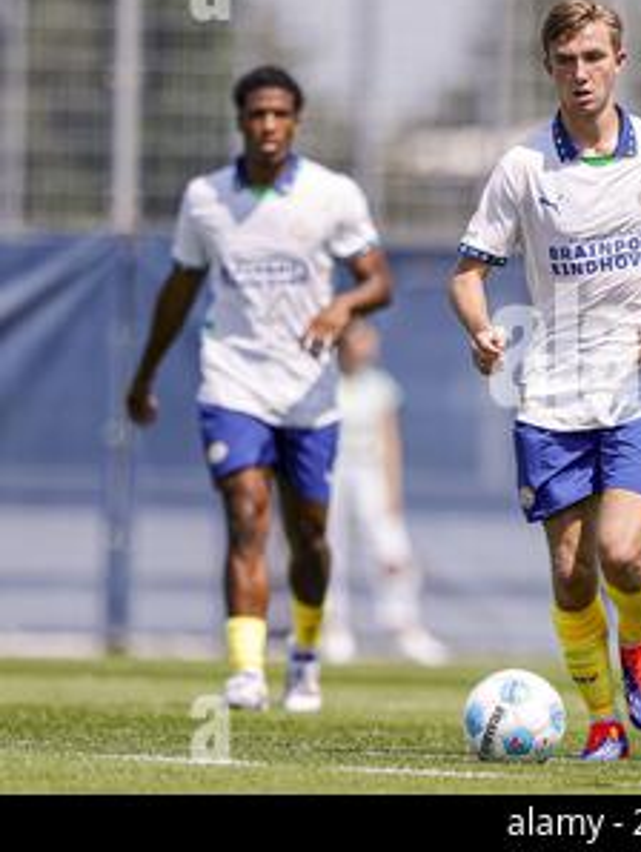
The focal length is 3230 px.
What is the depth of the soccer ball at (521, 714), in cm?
1010.2
